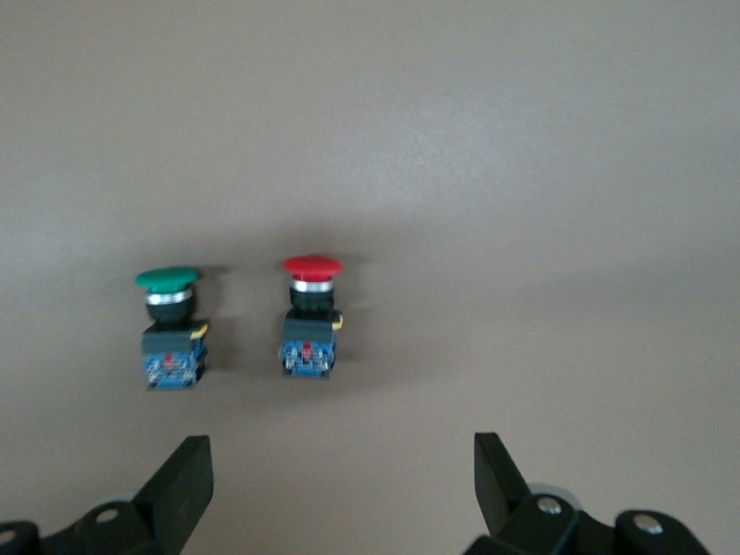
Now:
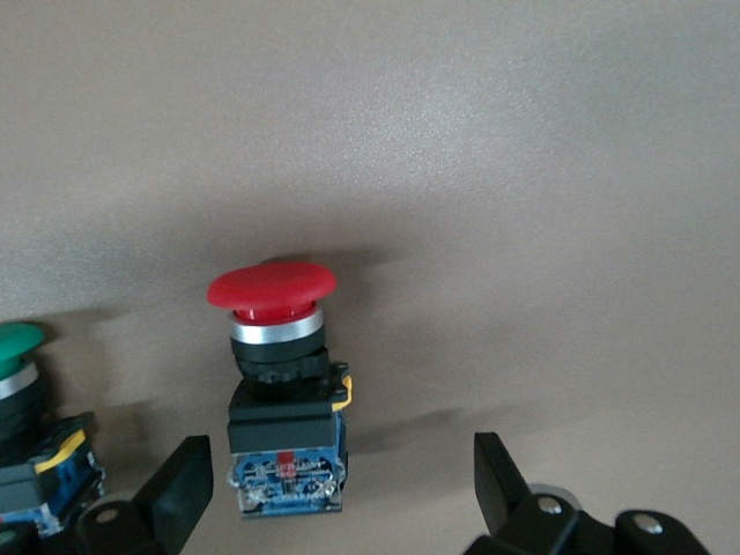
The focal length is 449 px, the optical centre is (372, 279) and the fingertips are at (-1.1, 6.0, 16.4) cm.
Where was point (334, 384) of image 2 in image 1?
[334, 317]
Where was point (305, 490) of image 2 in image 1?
[313, 365]
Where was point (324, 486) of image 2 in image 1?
[322, 364]
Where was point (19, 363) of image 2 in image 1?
[185, 287]
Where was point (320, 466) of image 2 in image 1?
[322, 353]
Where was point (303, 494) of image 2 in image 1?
[312, 367]
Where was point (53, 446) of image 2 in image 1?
[196, 328]
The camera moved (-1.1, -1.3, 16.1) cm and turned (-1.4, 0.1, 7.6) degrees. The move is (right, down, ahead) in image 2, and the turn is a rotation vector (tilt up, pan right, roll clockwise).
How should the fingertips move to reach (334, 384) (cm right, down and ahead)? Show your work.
Match in image 1: (334, 317)
Lens distortion: small
With the camera's turn undone = (334, 317) rotated by (1.4, -0.1, -7.6) degrees = (338, 311)
Parallax in y = 311 - 384 = -73 px
Pixels from centre = 311 - 279 = 32 px
Depth = (focal length × move down - pixels from centre × move ahead) / parallax = (449 × (-1.3) - 32 × 16.1) / (-73) = (-583.7 - 515.2) / (-73) = -1098.9 / (-73) = 15.1 cm
Right of the camera = (x - centre x) × depth / focal length = (334 - 372) × 15.1 / 449 = -1.3 cm
Down from the camera = (y - centre y) × depth / focal length = (384 - 279) × 15.1 / 449 = 3.5 cm
Offset = (right, down, depth) - fingertips = (-1.3, 3.5, 15.1) - (-1.1, 6.0, 16.4) = (-0.2, -2.5, -1.3) cm
Between the fingers? no
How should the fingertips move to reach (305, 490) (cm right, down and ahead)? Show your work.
Match in image 1: (313, 365)
Lens distortion: small
With the camera's turn undone = (313, 365) rotated by (1.4, -0.1, -7.6) degrees = (324, 361)
Parallax in y = 361 - 490 = -129 px
Pixels from centre = 361 - 279 = 82 px
Depth = (focal length × move down - pixels from centre × move ahead) / parallax = (449 × (-1.3) - 82 × 16.1) / (-129) = (-583.7 - 1320.2) / (-129) = -1903.9 / (-129) = 14.8 cm
Right of the camera = (x - centre x) × depth / focal length = (305 - 372) × 14.8 / 449 = -2.2 cm
Down from the camera = (y - centre y) × depth / focal length = (490 - 279) × 14.8 / 449 = 7.0 cm
Offset = (right, down, depth) - fingertips = (-2.2, 7.0, 14.8) - (-1.1, 6.0, 16.4) = (-1.1, 1.0, -1.6) cm
Between the fingers? yes
